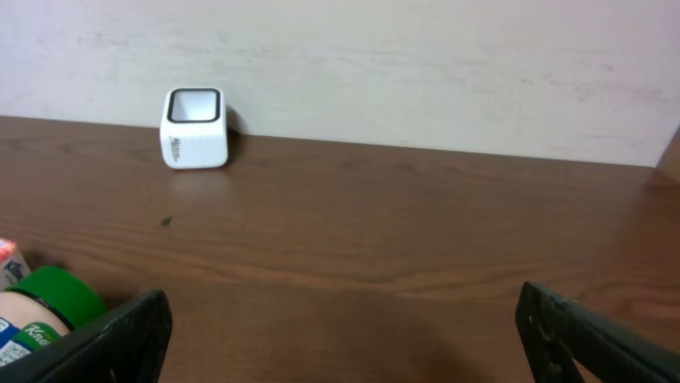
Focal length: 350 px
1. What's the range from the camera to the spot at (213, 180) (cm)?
47.0 cm
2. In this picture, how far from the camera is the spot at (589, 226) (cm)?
43.4 cm
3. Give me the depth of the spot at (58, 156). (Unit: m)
0.501 m
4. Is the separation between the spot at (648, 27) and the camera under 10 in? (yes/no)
No
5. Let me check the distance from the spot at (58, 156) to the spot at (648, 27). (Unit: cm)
87.3 cm
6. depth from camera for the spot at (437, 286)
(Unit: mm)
330 mm
